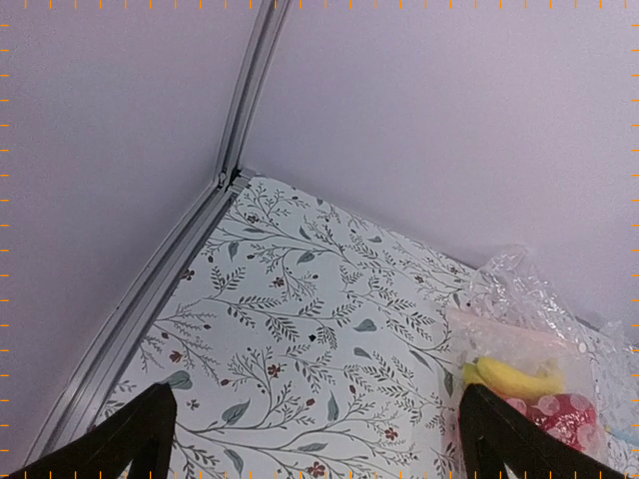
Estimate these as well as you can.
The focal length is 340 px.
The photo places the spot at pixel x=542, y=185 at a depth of 47.2 cm.
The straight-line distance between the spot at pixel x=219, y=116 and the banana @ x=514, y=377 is 50.6 cm.
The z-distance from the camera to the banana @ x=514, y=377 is 32.5 cm.
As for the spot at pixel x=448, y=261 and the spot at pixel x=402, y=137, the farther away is the spot at pixel x=448, y=261.
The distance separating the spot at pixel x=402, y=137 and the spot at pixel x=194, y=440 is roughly 46.2 cm.
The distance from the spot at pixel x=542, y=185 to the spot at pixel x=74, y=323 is 64.8 cm.
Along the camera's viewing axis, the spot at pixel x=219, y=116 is 44.1 cm out.
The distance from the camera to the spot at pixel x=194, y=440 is 24.0 cm.
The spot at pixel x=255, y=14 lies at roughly 37.4 cm from the camera.
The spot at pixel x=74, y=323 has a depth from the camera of 23.9 cm.
